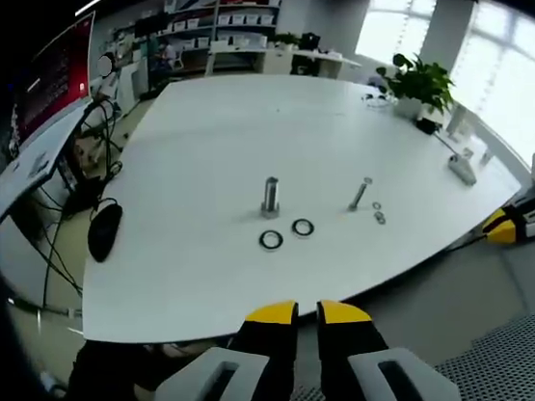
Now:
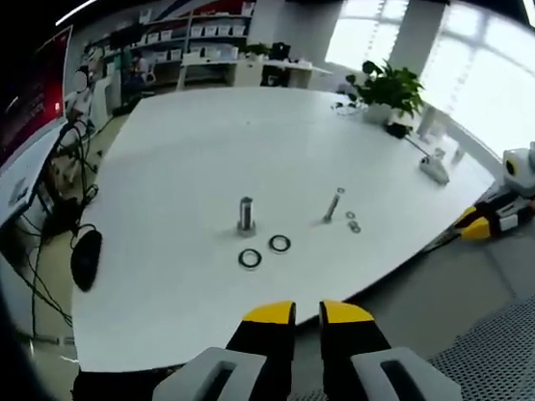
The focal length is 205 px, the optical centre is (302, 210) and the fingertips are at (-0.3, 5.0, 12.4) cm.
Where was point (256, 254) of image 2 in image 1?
[278, 236]
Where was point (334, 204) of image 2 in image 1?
[360, 194]
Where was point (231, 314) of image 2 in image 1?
[248, 296]
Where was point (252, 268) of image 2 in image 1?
[272, 250]
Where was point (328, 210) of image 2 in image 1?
[354, 199]
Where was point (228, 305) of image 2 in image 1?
[245, 285]
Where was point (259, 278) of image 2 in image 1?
[279, 260]
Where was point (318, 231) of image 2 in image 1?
[343, 219]
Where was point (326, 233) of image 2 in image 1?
[351, 221]
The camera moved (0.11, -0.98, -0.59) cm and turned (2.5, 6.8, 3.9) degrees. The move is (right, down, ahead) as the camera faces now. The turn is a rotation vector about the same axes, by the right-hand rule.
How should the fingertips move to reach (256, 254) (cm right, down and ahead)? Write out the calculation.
In image 1: (278, 236)
Lens distortion: small
Corrected for the turn = (278, 236) rotated by (-2.5, -6.8, -3.9) degrees = (255, 248)
Parallax in y = 248 - 254 = -6 px, too small to triangulate
Depth by eye ~ 30.4 cm
Right of the camera ~ -7.1 cm
Down from the camera ~ 6.7 cm
From the fingertips = (right, down, depth) - fingertips = (-7.1, 6.7, 30.4) - (-0.3, 5.0, 12.4) = (-6.8, 1.7, 18.0) cm
Would the fingertips close on that exact spot? no
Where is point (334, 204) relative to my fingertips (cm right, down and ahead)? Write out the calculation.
In image 1: (360, 194)
Lens distortion: small
Corrected for the turn = (360, 194) rotated by (-2.5, -6.8, -3.9) degrees = (333, 200)
Parallax in y = 200 - 204 = -4 px, too small to triangulate
Depth by eye ~ 35.6 cm
Right of the camera = (x - centre x) * depth / focal length = (334 - 302) * 35.6 / 205 = 5.6 cm
Down from the camera = (y - centre y) * depth / focal length = (204 - 210) * 35.6 / 205 = -1.0 cm
From the fingertips = (right, down, depth) - fingertips = (5.6, -1.0, 35.6) - (-0.3, 5.0, 12.4) = (5.9, -6.0, 23.2) cm
Would the fingertips close on that exact spot? no
